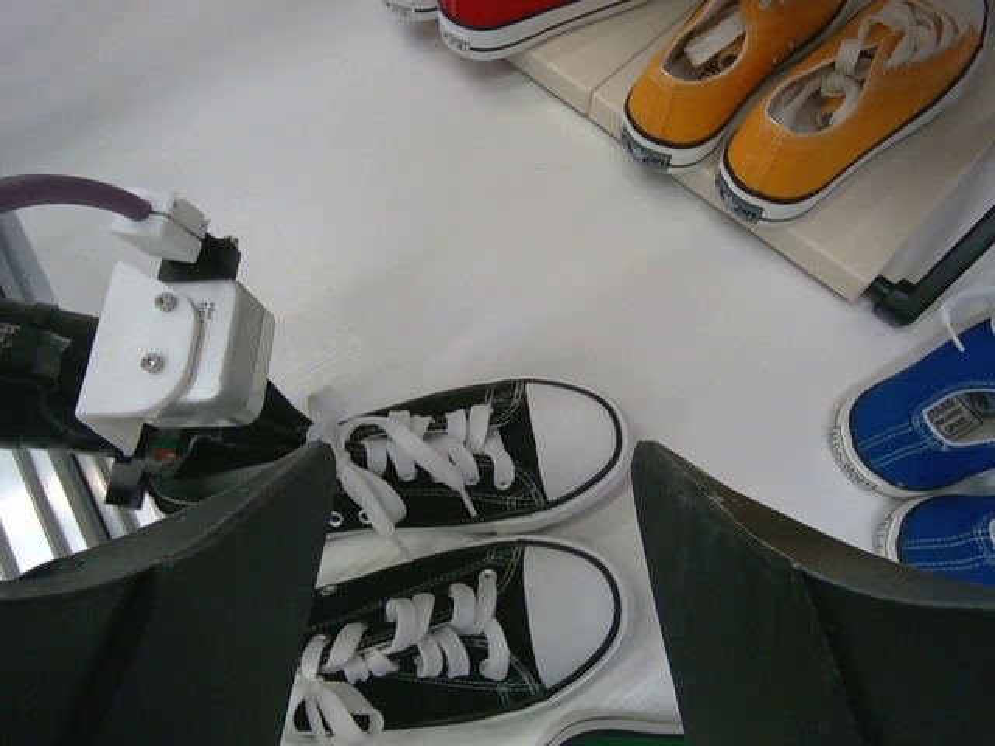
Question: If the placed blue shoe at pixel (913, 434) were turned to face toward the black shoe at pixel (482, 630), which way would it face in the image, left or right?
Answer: Left

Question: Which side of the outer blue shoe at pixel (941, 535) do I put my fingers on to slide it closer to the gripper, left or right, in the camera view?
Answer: Right

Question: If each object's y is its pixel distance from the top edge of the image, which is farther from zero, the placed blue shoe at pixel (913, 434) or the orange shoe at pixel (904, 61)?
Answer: The placed blue shoe

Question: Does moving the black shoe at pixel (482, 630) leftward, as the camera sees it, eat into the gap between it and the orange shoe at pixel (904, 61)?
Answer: No

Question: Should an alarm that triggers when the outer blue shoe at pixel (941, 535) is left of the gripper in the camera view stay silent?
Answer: Yes

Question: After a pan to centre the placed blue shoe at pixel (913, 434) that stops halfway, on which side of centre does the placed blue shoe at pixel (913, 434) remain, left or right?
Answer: Right

